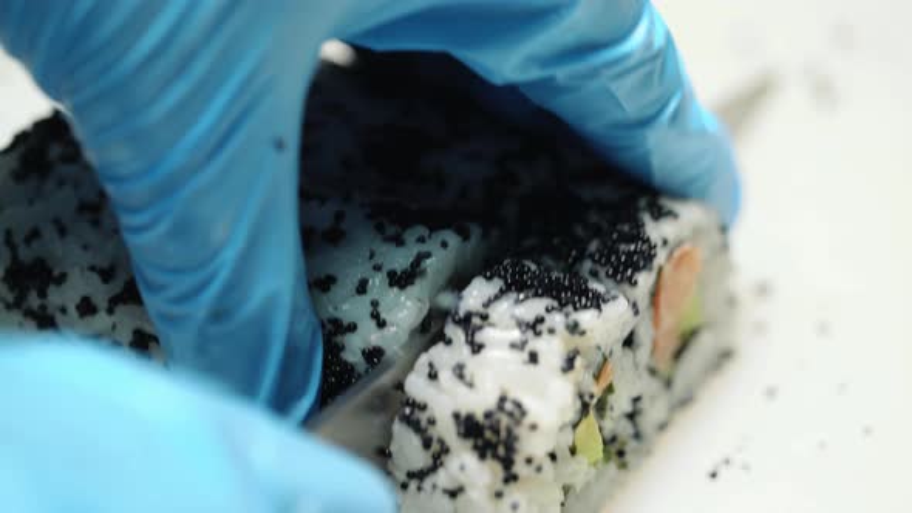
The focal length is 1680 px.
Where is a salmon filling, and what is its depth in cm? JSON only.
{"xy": [674, 303], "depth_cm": 24.8}
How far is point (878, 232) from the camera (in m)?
0.307
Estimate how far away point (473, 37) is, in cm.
21.5
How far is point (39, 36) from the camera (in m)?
0.192
